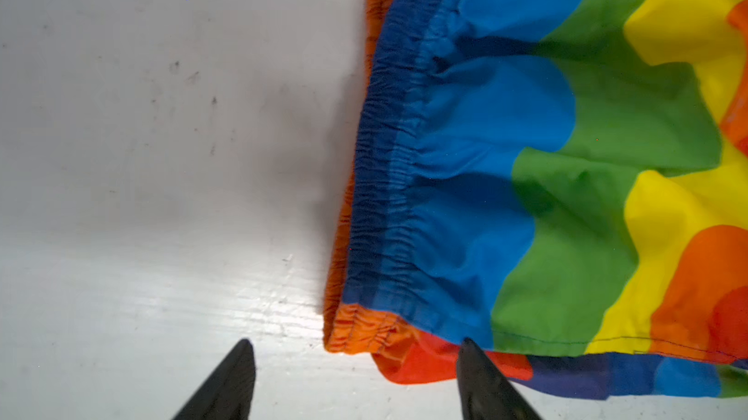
Shift needed to aim at the rainbow shorts near (x=584, y=147), excluding any forward motion? In mm, please. No need to be exact. Don't use digits.
right by one hundred seven millimetres, up by thirty-five millimetres
If I'm looking through this camera, how far away is the rainbow shorts near (x=584, y=147)? In mm, please. No need to be exact. Don't use digits.
one hundred forty-two millimetres
